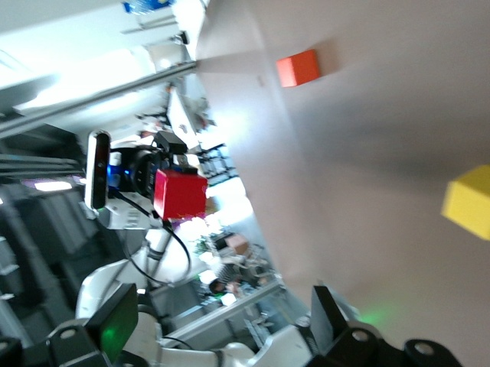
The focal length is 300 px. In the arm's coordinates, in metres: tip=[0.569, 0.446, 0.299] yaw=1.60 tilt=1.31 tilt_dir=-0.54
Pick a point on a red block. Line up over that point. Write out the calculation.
Red block: at (298, 69)
Spot straight below the gripper: right of the image
Gap right in the image ≈ -0.296 m
Gap up in the image ≈ -0.166 m
Image right, in the arm's axes = (cos(yaw), sin(yaw)) = (cos(1.60), sin(1.60)) = (-0.029, 1.000)
Image up, in the arm's axes = (-sin(yaw), cos(yaw)) = (-1.000, -0.029)
Move = gap right × image right + gap up × image up = -0.296 × (-0.029, 1.000) + (-0.166) × (-1.000, -0.029) = (0.175, -0.291) m
New position = tip + move = (0.569, 0.446) + (0.175, -0.291) = (0.744, 0.155) m
Distance to move = √(0.175² + (-0.291)²) = 0.340 m
Lined up already (within 0.02 m)? 0.340 ≥ 0.02, so no
